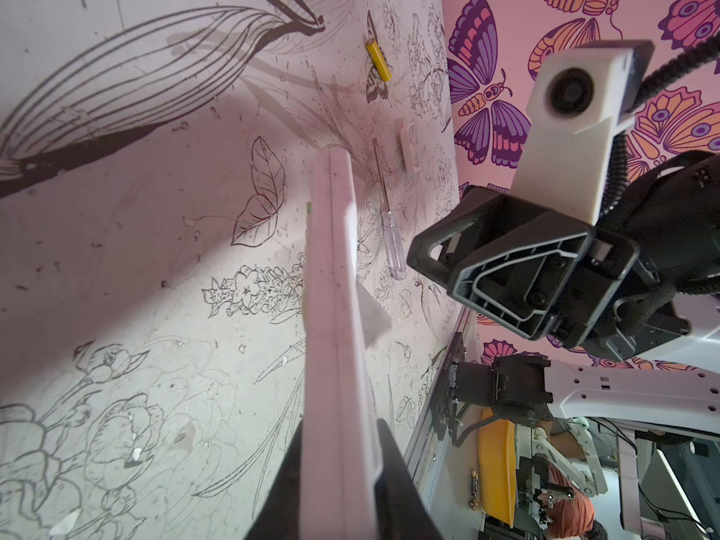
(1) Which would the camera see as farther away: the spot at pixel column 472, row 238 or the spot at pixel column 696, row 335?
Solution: the spot at pixel column 696, row 335
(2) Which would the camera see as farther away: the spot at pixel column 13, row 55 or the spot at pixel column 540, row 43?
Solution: the spot at pixel column 540, row 43
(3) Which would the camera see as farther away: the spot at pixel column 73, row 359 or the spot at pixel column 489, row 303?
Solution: the spot at pixel column 489, row 303
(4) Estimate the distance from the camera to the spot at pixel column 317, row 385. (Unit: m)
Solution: about 0.069m
